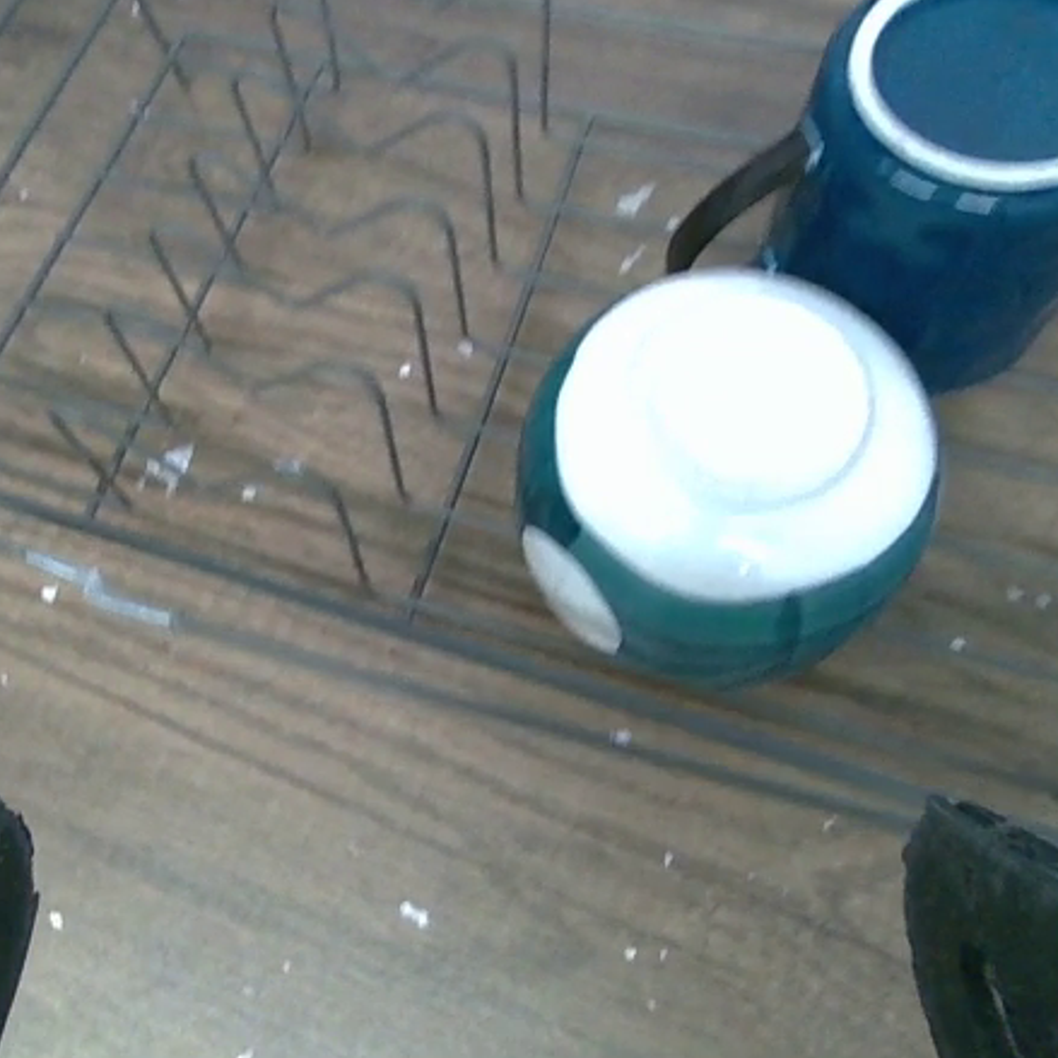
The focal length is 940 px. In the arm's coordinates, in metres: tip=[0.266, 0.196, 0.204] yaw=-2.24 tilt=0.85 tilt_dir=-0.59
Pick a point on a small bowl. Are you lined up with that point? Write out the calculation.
Small bowl: pixel (729, 461)
Where the gripper would land if lowered vertically: (527, 900)
Offset right in the picture ≈ 0.051 m
Offset up in the picture ≈ 0.093 m
Picture right, in the arm's axes = (cos(yaw), sin(yaw)) = (cos(-2.24), sin(-2.24)) = (-0.620, -0.784)
Picture up, in the arm's axes = (-sin(yaw), cos(yaw)) = (0.784, -0.620)
Move = offset right × picture right + offset up × picture up = 0.051 × (-0.620, -0.784) + 0.093 × (0.784, -0.620) = (0.041, -0.098) m
Target = tip + move = (0.266, 0.196) + (0.041, -0.098) = (0.307, 0.098) m
Length of the move = √(0.041² + (-0.098)²) = 0.106 m
Lined up (within 0.02 m)? 0.106 ≥ 0.02, so no
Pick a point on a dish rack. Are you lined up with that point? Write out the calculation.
Dish rack: pixel (225, 263)
Where the gripper would land if lowered vertically: (527, 900)
Offset right in the picture ≈ -0.108 m
Offset up in the picture ≈ 0.224 m
Picture right, in the arm's axes = (cos(yaw), sin(yaw)) = (cos(-2.24), sin(-2.24)) = (-0.620, -0.784)
Picture up, in the arm's axes = (-sin(yaw), cos(yaw)) = (0.784, -0.620)
Move = offset right × picture right + offset up × picture up = -0.108 × (-0.620, -0.784) + 0.224 × (0.784, -0.620) = (0.243, -0.054) m
Target = tip + move = (0.266, 0.196) + (0.243, -0.054) = (0.509, 0.142) m
Length of the move = √(0.243² + (-0.054)²) = 0.249 m
Lined up (within 0.02 m)? 0.249 ≥ 0.02, so no
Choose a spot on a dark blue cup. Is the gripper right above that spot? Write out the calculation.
Dark blue cup: pixel (991, 116)
Where the gripper would land if lowered vertically: (527, 900)
Offset right in the picture ≈ 0.119 m
Offset up in the picture ≈ 0.171 m
Picture right, in the arm's axes = (cos(yaw), sin(yaw)) = (cos(-2.24), sin(-2.24)) = (-0.620, -0.784)
Picture up, in the arm's axes = (-sin(yaw), cos(yaw)) = (0.784, -0.620)
Move = offset right × picture right + offset up × picture up = 0.119 × (-0.620, -0.784) + 0.171 × (0.784, -0.620) = (0.060, -0.199) m
Target = tip + move = (0.266, 0.196) + (0.060, -0.199) = (0.326, -0.003) m
Length of the move = √(0.060² + (-0.199)²) = 0.208 m
Lined up (within 0.02 m)? 0.208 ≥ 0.02, so no
